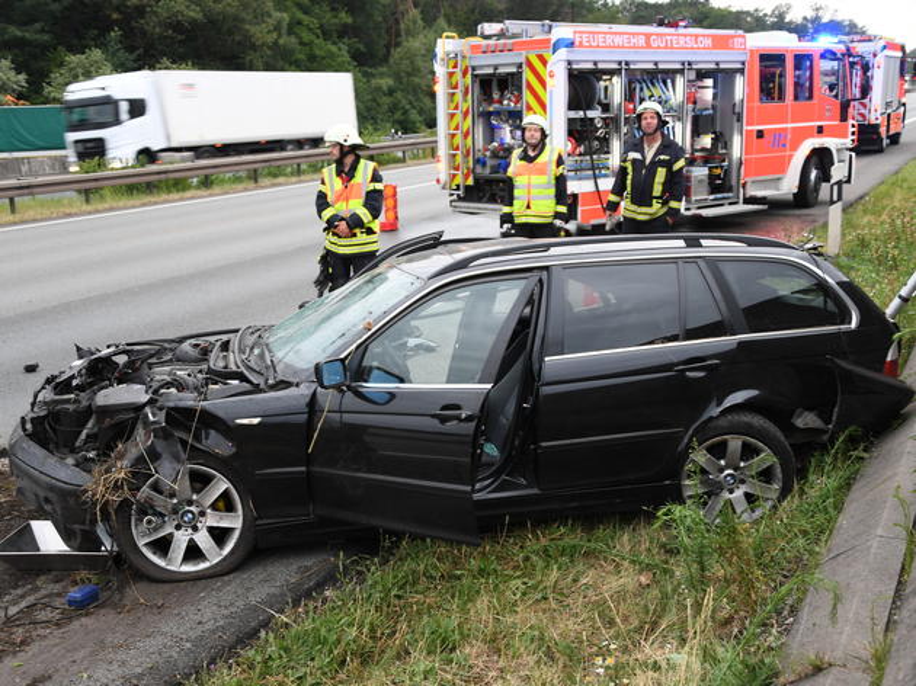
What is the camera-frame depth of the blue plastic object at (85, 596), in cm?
411.3
